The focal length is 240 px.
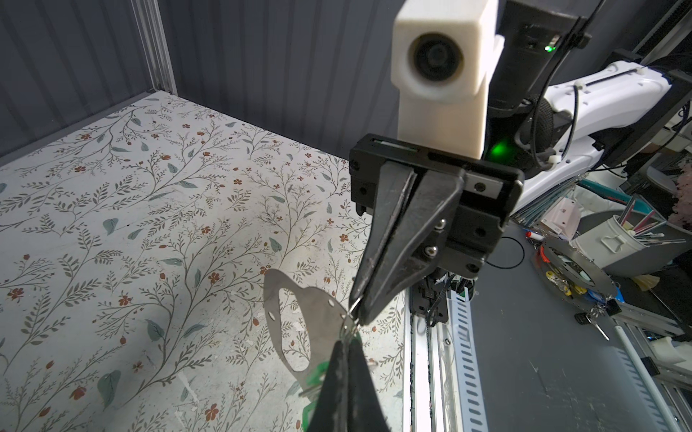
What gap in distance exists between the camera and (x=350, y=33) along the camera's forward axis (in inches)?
20.64

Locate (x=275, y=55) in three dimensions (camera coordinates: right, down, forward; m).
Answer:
(-0.170, -0.361, 0.584)

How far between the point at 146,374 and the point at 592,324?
2.658 feet

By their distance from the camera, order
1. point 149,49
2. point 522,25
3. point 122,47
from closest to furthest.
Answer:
1. point 522,25
2. point 122,47
3. point 149,49

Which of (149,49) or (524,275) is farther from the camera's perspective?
(149,49)

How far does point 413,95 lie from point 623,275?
94.8cm

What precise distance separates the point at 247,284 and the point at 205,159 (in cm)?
29.9

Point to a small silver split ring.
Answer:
(351,324)

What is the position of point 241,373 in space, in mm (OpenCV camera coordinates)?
(-134, 188, 309)

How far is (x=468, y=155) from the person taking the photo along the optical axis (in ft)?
0.470

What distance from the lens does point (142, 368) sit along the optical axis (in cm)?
28.6

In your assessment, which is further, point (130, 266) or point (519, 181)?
point (130, 266)

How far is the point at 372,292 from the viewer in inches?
4.31

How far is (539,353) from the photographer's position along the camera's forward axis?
447mm

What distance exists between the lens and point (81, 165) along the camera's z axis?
0.435m

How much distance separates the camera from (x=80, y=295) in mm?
314

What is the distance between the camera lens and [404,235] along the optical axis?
0.119 meters

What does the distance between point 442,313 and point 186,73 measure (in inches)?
32.82
